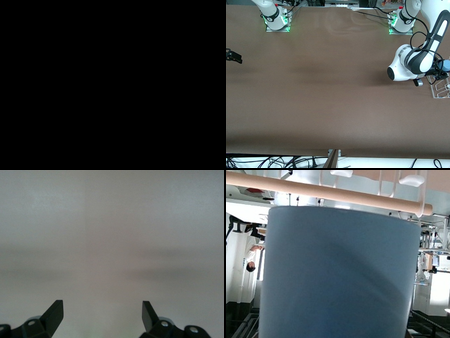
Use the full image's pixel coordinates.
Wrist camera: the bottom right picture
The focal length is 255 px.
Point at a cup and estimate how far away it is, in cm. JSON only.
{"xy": [336, 298], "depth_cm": 9.3}
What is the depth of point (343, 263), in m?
0.092
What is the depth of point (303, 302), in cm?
9.4
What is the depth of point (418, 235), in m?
0.113
